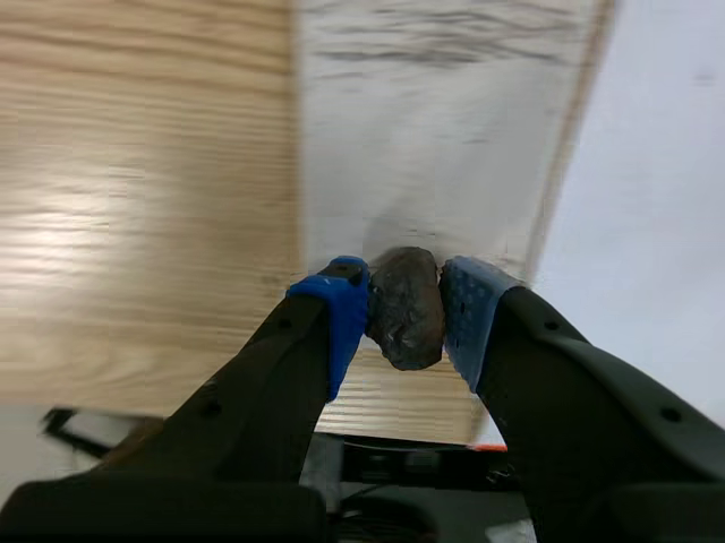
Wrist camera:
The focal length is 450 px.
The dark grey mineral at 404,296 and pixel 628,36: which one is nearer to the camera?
pixel 628,36
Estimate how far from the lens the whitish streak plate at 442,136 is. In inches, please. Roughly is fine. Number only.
4
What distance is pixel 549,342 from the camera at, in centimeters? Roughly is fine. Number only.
9
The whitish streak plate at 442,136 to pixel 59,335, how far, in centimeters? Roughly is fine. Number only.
14
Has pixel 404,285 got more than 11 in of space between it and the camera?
no
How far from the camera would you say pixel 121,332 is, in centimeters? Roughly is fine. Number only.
14
